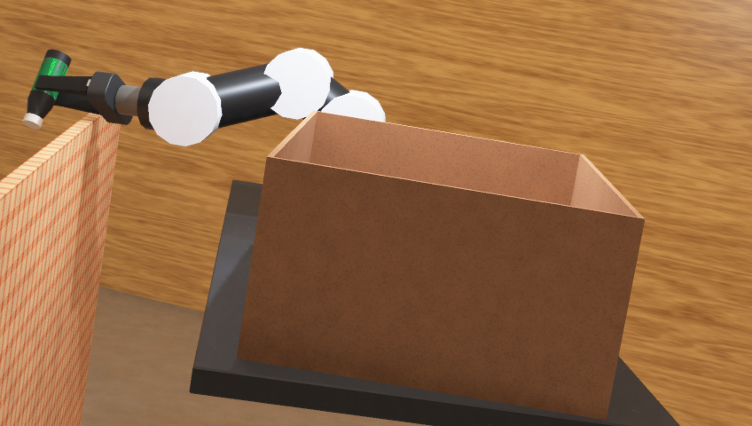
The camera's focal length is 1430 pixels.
Operator: Work out how far the bottle at pixel 45,98 is from the camera's viewpoint. No need to be exact.
Robot: 231cm
Operator: What distance is the point at 490,213 from the camera at? No need to be exact.
Robot: 149cm
Operator: Estimate the camera's range to the point at 287,69. No need to be exact.
Robot: 225cm
Operator: Along the viewing direction, how far away is the point at 422,20? No need to be exact.
Robot: 469cm
Operator: From the bottle at pixel 45,98, how far is the point at 740,418? No need to be exact.
Robot: 285cm
Operator: Depth estimate for the point at 354,421, please. No need to be exact.
Robot: 409cm
Operator: I need the actual distance from the point at 686,286 to the point at 220,217, not the on-screen one. No need to be exact.
Robot: 162cm
